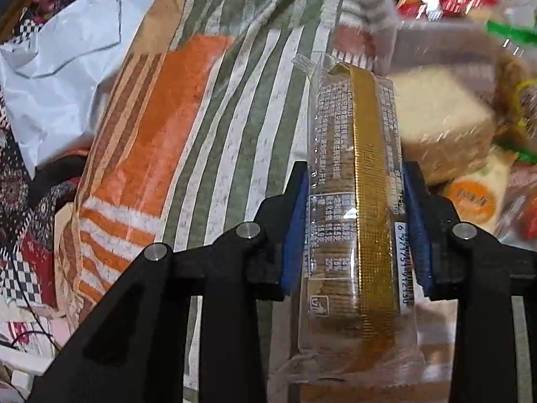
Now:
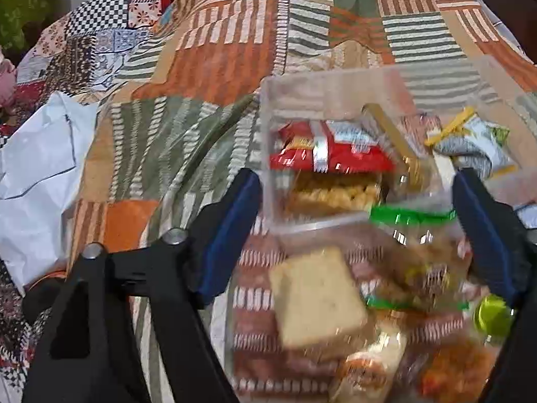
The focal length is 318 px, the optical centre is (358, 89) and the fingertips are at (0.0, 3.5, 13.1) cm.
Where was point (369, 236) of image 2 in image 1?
[473, 62]
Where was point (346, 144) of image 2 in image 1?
out of view
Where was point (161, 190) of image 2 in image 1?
[242, 25]
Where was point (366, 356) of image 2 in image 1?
[475, 180]
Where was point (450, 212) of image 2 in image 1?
out of view
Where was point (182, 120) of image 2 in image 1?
out of view
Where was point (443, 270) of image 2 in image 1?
out of view
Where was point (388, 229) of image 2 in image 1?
[500, 37]
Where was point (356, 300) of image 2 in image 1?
[474, 102]
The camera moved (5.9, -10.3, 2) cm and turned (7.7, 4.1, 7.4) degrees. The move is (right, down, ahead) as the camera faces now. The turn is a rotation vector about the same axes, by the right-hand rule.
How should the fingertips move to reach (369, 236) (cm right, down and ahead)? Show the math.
In image 1: (473, 62)
Lens distortion: too large to triangulate
Depth by eye: about 20.2 cm
Right of the camera: about 0.7 cm
Down from the camera: about 10.1 cm
Offset = (right, down, depth) - fingertips = (0.7, 10.1, 20.2) - (0.0, 3.5, 13.1) = (0.7, 6.6, 7.1) cm
Between the fingers? no
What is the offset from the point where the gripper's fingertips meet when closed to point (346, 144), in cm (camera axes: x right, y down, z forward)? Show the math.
In image 1: out of view, so can't triangulate
Depth by eye: about 24.0 cm
Right of the camera = (x - centre x) * depth / focal length = (346 - 358) * 24.0 / 318 = -0.9 cm
Down from the camera = (y - centre y) * depth / focal length = (144 - 89) * 24.0 / 318 = 4.2 cm
Offset = (right, down, depth) - fingertips = (-0.9, 4.2, 24.0) - (0.0, 3.5, 13.1) = (-0.9, 0.7, 10.9) cm
Between the fingers? no
